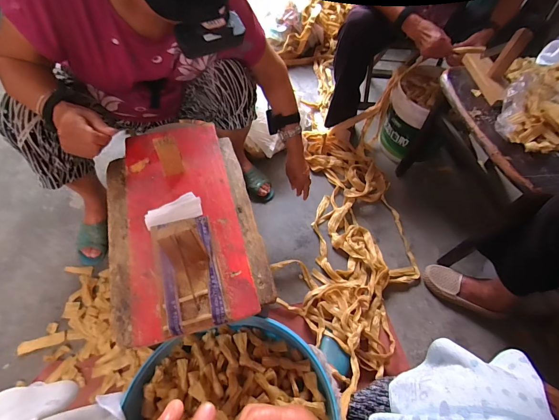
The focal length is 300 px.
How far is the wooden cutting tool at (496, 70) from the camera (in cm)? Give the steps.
Edge pixels: (462, 65), (532, 33)
Actual span parallel to the image plane ≈ 17.8 cm
Span in pixels = sqrt((532 - 462)^2 + (65 - 33)^2) = 77 px
Distance = focal length * actual span / span in pixels = 300 * 17.8 / 77 = 69.4 cm
